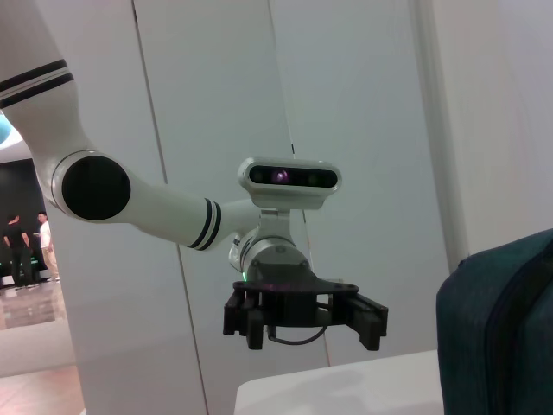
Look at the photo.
How far from the camera would you say the spot at pixel (419,360) is?
(A) 74.7 centimeters
(B) 38.3 centimeters
A
Compute the depth of the spot at pixel (491,286) in camera coordinates.
(A) 20.2 centimeters
(B) 37.0 centimeters
B
In this photo, does the blue bag at (501,328) lie less than 20 centimeters from the point the shot was taken from?
(A) No
(B) Yes
A
Tell me how far into the scene the spot at pixel (325,274) sits, measured from the camera.
(A) 38.5 centimeters
(B) 152.2 centimeters
(C) 19.3 centimeters
(D) 76.5 centimeters
B
Tell which is farther away: the spot at pixel (477,242) or the spot at pixel (519,288).
(A) the spot at pixel (477,242)
(B) the spot at pixel (519,288)
A
From this vantage point, how far off is the spot at pixel (479,179)?
(A) 245.9 centimeters
(B) 123.8 centimeters
B
